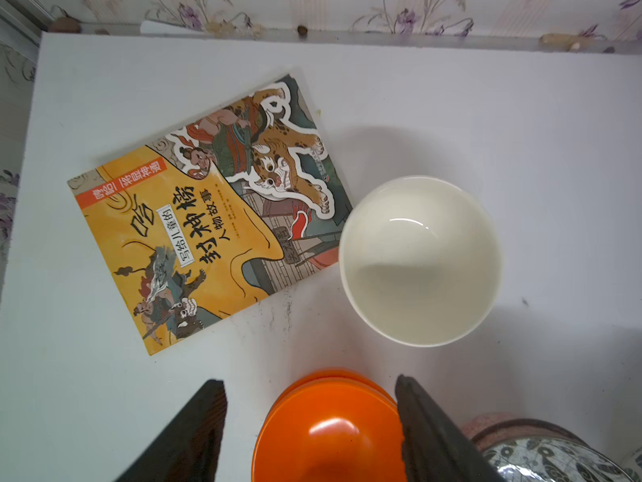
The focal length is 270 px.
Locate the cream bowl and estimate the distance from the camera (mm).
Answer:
[421,261], 257 mm

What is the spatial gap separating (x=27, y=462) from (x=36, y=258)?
0.603ft

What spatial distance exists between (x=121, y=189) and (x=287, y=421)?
0.783 ft

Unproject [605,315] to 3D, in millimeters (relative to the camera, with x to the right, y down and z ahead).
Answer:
(250, 61, 249)

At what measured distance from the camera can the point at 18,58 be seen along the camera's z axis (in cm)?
30.5

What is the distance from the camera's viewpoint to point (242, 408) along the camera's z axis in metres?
0.249

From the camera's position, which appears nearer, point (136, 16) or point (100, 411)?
point (100, 411)

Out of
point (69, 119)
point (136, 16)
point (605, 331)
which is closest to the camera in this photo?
point (605, 331)

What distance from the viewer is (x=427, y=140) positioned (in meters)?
0.266

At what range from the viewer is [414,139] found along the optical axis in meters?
0.266

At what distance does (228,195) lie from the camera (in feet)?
0.832

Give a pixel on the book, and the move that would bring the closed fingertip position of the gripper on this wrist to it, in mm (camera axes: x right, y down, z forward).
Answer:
(202, 217), offset (-110, -70, 157)

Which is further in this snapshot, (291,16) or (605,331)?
(291,16)

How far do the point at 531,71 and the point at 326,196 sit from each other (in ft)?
0.760

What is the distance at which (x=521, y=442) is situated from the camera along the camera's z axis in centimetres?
17.7

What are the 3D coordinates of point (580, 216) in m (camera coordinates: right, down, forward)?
(0.237, -0.021, 0.257)

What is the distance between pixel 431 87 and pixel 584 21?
0.536 feet

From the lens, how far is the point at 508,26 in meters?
0.283

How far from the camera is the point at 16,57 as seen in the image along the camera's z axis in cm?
30.3
